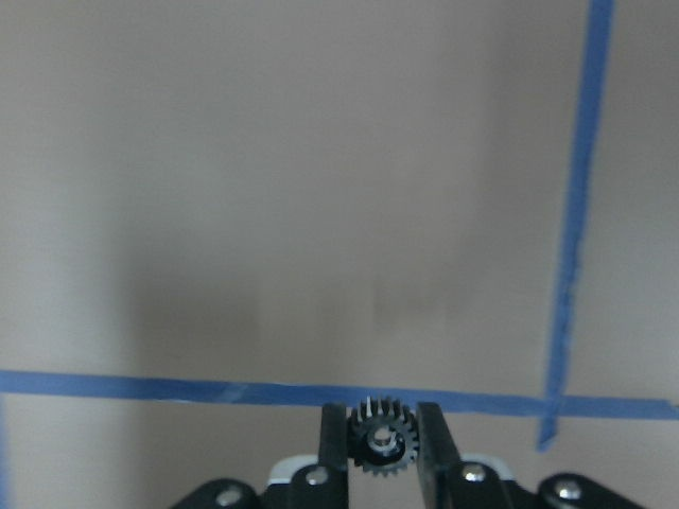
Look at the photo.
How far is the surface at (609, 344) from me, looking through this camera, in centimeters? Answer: About 21.9 centimeters.
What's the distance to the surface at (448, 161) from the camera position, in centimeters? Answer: About 20.1 centimeters.
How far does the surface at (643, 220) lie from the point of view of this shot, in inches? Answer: About 8.3 inches.
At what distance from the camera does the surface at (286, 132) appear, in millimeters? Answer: About 195 millimeters.
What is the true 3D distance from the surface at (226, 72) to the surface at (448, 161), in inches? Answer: About 3.7 inches.
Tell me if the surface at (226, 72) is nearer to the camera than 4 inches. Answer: No.
